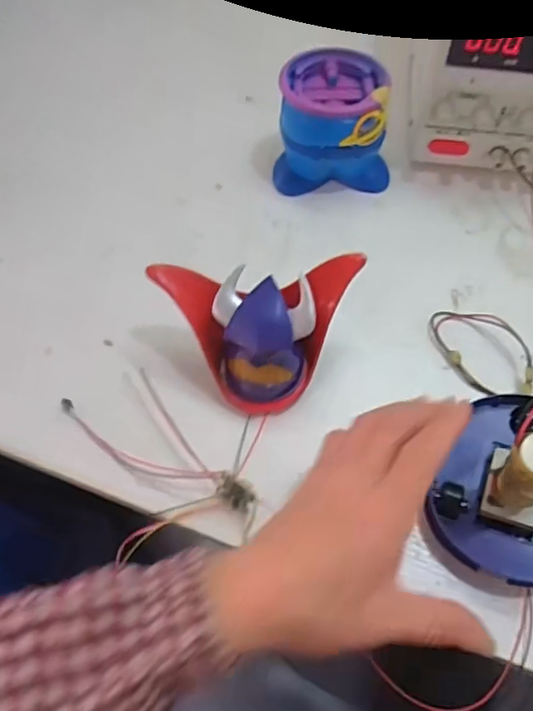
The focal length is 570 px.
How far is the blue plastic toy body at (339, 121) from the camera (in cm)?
44.9
